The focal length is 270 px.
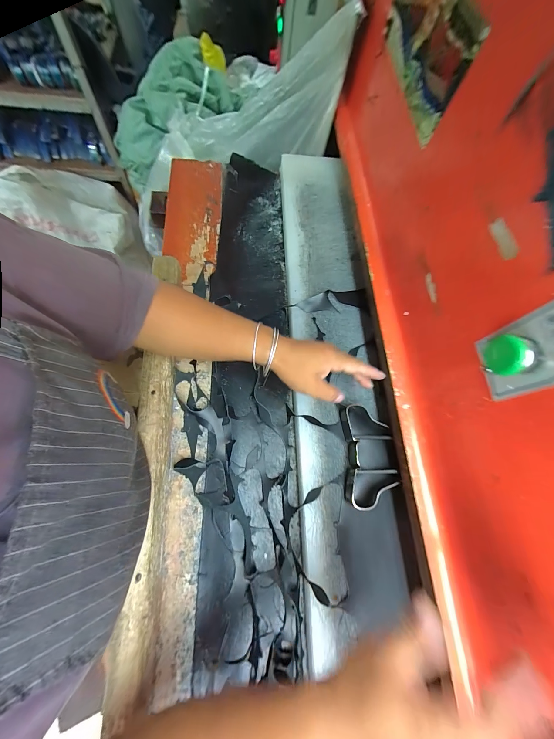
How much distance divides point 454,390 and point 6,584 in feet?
1.299

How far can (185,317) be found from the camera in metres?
0.334

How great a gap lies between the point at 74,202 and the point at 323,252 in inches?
48.50

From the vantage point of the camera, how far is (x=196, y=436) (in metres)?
0.419

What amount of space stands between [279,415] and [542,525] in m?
0.323

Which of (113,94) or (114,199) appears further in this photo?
(114,199)

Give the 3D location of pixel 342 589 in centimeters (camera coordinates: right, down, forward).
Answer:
(8.5, 28.9, 35.8)

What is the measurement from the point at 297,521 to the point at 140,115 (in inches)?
46.32

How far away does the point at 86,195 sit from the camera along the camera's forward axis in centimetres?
119.8

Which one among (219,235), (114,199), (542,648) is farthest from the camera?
(114,199)

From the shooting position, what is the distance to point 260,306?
20.75 inches

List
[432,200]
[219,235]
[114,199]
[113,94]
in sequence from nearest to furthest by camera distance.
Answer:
[432,200] → [219,235] → [113,94] → [114,199]

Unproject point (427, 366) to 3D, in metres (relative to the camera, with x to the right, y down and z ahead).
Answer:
(0.199, -0.004, 0.361)

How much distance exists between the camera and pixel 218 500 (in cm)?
38.8

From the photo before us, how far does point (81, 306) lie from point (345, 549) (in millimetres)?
431

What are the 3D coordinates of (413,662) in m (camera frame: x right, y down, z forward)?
(0.100, 0.216, 0.201)

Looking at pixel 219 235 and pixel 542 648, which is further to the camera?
pixel 219 235

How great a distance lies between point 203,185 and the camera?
0.580 meters

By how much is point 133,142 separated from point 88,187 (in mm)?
525

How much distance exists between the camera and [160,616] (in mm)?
342

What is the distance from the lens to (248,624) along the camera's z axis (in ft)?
1.196

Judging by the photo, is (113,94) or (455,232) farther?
(113,94)

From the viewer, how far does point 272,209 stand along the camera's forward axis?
0.600 meters
